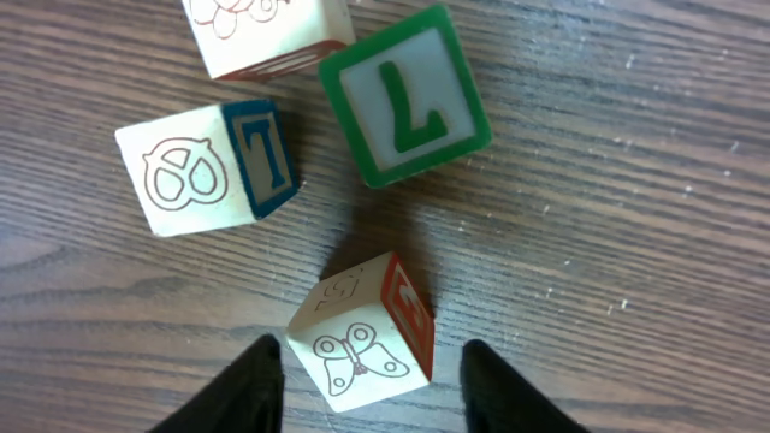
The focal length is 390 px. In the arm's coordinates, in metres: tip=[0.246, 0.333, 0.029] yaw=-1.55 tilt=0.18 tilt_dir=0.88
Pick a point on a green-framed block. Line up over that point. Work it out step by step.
Green-framed block: at (403, 98)
Spot straight below the gripper: (383, 345)
Error right in the image ≈ 0.004 m
Error up in the image ≈ 0.061 m
Image right, in the arm's axes = (cos(yaw), sin(yaw)) = (cos(-1.55), sin(-1.55)) = (0.021, -1.000)
Image up, in the arm's axes = (-sin(yaw), cos(yaw)) = (1.000, 0.021)
Move = error right × image right + error up × image up = 0.004 × (0.021, -1.000) + 0.061 × (1.000, 0.021) = (0.061, -0.003) m
Goal = tip + move = (0.246, 0.333) + (0.061, -0.003) = (0.307, 0.330) m
Distance to move = √(0.061² + (-0.003)²) = 0.061 m
Lined up before the move (within 0.02 m)? 0.061 ≥ 0.02, so no
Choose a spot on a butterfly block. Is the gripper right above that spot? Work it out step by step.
Butterfly block: at (360, 343)
Spot straight below the gripper: (383, 345)
Error right in the image ≈ -0.006 m
Error up in the image ≈ 0.000 m
Image right, in the arm's axes = (cos(yaw), sin(yaw)) = (cos(-1.55), sin(-1.55)) = (0.021, -1.000)
Image up, in the arm's axes = (-sin(yaw), cos(yaw)) = (1.000, 0.021)
Move = error right × image right + error up × image up = -0.006 × (0.021, -1.000) + 0.000 × (1.000, 0.021) = (0.000, 0.006) m
Goal = tip + move = (0.246, 0.333) + (0.000, 0.006) = (0.246, 0.339) m
Distance to move = √(0.000² + 0.006²) = 0.006 m
Lined up (within 0.02 m)? 0.006 < 0.02, so yes
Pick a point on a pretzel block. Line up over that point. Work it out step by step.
Pretzel block: at (191, 175)
Spot straight below the gripper: (383, 345)
Error right in the image ≈ -0.047 m
Error up in the image ≈ 0.043 m
Image right, in the arm's axes = (cos(yaw), sin(yaw)) = (cos(-1.55), sin(-1.55)) = (0.021, -1.000)
Image up, in the arm's axes = (-sin(yaw), cos(yaw)) = (1.000, 0.021)
Move = error right × image right + error up × image up = -0.047 × (0.021, -1.000) + 0.043 × (1.000, 0.021) = (0.042, 0.048) m
Goal = tip + move = (0.246, 0.333) + (0.042, 0.048) = (0.288, 0.381) m
Distance to move = √(0.042² + 0.048²) = 0.064 m
Lined up before the move (within 0.02 m)? 0.064 ≥ 0.02, so no
